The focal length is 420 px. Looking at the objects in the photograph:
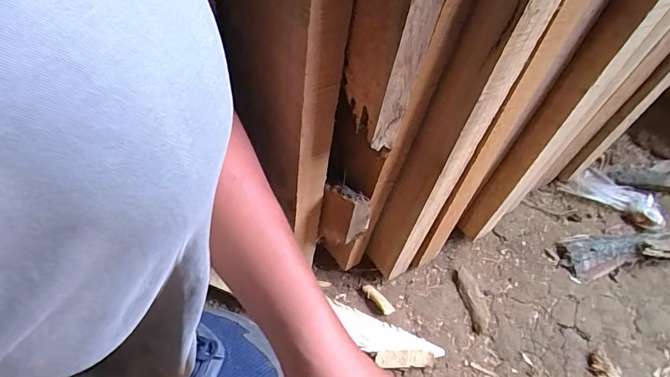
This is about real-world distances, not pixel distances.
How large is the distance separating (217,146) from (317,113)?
0.198 metres

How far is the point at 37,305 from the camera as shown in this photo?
0.111 m

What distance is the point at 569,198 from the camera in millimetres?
615

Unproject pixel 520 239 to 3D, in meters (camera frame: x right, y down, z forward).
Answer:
(0.256, 0.071, 0.586)

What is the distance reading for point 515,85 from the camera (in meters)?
0.320

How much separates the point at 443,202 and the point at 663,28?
0.787 feet

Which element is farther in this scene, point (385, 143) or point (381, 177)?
point (381, 177)

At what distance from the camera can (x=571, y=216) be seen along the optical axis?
604 mm

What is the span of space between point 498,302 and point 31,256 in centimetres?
53.4

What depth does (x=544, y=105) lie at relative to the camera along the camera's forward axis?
0.405 m

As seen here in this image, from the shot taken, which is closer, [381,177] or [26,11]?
[26,11]

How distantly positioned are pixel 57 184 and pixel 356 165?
13.94 inches

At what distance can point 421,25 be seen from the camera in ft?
0.826

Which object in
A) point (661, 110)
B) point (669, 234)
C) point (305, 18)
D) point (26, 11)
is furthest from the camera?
point (661, 110)

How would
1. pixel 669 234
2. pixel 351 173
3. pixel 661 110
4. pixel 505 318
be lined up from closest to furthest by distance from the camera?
pixel 351 173 → pixel 505 318 → pixel 669 234 → pixel 661 110

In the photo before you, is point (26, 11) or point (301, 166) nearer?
point (26, 11)

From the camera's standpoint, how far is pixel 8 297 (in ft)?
0.358

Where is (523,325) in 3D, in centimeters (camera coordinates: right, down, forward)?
(23.1, 16.8, 52.1)

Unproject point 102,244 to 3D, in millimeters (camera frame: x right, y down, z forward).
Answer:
(-60, 14, 109)

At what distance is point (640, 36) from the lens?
1.122 ft

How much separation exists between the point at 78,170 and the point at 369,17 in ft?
0.686

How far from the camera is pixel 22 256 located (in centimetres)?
10.0

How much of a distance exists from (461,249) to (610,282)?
0.193 meters
